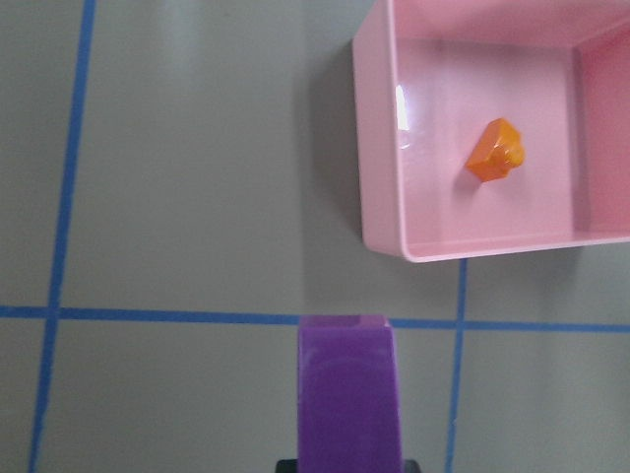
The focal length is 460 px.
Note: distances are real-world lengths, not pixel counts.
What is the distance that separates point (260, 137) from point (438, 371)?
30.9 cm

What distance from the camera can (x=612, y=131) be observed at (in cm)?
53.0

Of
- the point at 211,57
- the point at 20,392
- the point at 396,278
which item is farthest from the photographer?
the point at 396,278

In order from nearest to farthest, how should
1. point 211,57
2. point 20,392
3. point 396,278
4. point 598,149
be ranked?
point 20,392 < point 211,57 < point 396,278 < point 598,149

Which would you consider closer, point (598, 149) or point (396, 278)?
point (396, 278)

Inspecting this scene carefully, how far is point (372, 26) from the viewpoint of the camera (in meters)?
0.414

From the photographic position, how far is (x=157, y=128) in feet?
1.364

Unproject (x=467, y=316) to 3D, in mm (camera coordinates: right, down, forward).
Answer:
(168, 86, 507)

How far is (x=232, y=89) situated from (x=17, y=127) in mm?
186

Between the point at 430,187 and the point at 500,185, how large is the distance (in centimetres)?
9.1

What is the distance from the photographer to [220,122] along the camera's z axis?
43.2 cm

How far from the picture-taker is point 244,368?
0.434m

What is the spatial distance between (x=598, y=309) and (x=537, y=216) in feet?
0.476

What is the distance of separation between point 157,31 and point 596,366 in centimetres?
61.5

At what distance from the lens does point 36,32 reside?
0.389m

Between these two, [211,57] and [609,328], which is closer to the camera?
[211,57]

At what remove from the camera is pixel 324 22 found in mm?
464

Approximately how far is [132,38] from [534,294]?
19.72 inches

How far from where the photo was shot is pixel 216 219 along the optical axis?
0.429 meters

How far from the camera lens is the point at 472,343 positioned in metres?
0.508

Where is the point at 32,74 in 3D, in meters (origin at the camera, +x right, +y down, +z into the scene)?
(-0.240, -0.140, 0.386)

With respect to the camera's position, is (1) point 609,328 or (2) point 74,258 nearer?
(2) point 74,258

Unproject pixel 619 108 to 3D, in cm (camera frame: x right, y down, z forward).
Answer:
(34.8, -14.9, 52.1)
